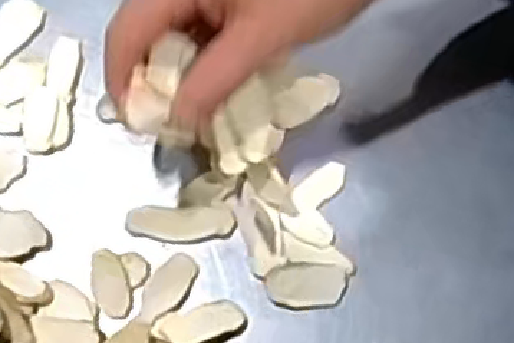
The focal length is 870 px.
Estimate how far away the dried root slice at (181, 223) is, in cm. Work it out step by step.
Edges: (126, 226), (235, 225)
Actual span ~ 5.1 cm
Span in pixels = sqrt((235 - 126)**2 + (226 - 225)**2) = 109 px
Depth = focal length * actual span / span in pixels = 870 * 5.1 / 109 = 40.7 cm
